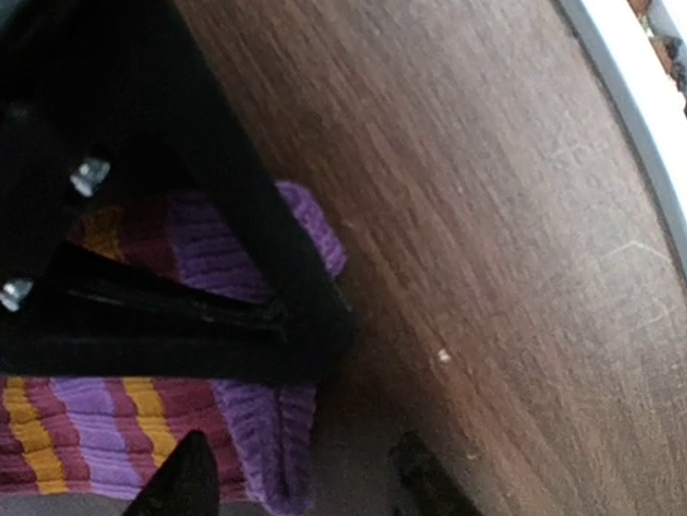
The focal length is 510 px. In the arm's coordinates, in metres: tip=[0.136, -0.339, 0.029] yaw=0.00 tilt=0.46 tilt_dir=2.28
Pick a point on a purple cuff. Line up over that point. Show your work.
Purple cuff: at (272, 441)
Going straight down, the gripper lands at: (325, 415)
Gap right in the image ~ -0.011 m
Gap up in the image ~ -0.005 m
Image right, in the arm's axes = (cos(yaw), sin(yaw)) = (cos(0.00), sin(0.00)) = (1.000, 0.000)
Image up, in the arm's axes = (-sin(yaw), cos(yaw)) = (0.000, 1.000)
Move = gap right * image right + gap up * image up = -0.011 * (1.000, 0.000) + (-0.005) * (0.000, 1.000) = (-0.011, -0.005) m
New position = tip + move = (0.136, -0.339) + (-0.011, -0.005) = (0.125, -0.344) m
Distance to move = sqrt((-0.011)**2 + (-0.005)**2) = 0.012 m
Lined up to begin with (within 0.02 m)? 0.012 < 0.02, so yes
